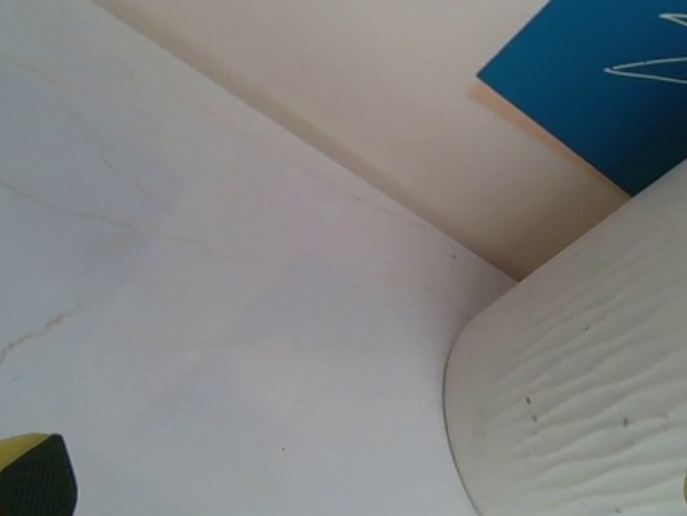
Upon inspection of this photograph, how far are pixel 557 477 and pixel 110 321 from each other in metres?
0.258

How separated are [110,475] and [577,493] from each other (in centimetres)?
23.9

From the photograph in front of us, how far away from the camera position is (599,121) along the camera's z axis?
428 millimetres

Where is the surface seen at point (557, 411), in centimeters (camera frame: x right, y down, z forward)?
(12.1, 8.6, 34.7)

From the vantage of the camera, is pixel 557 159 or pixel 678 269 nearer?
pixel 678 269

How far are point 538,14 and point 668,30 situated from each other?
0.265ft

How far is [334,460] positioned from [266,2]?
30.1 cm

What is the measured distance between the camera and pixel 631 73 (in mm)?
396

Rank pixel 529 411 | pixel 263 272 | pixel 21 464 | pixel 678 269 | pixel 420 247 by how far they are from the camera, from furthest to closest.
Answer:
pixel 420 247 → pixel 263 272 → pixel 529 411 → pixel 678 269 → pixel 21 464

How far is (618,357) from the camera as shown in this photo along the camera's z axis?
12.53 inches

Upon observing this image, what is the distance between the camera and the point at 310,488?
1.145 feet

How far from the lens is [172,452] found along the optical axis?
1.048 feet

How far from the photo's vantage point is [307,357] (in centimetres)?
39.1

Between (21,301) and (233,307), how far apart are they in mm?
115

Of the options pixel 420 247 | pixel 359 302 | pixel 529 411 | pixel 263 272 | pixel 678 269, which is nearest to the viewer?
pixel 678 269

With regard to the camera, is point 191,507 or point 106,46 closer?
point 191,507

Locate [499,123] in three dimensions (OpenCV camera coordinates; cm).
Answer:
(11.4, -9.9, 44.6)

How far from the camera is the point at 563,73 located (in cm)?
40.6

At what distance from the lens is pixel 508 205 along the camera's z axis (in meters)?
0.500

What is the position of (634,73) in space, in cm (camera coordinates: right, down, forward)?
(19.3, -12.2, 39.6)

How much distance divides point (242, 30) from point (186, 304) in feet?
0.669

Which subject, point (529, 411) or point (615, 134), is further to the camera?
point (615, 134)

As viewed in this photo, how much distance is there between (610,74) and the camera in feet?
1.313
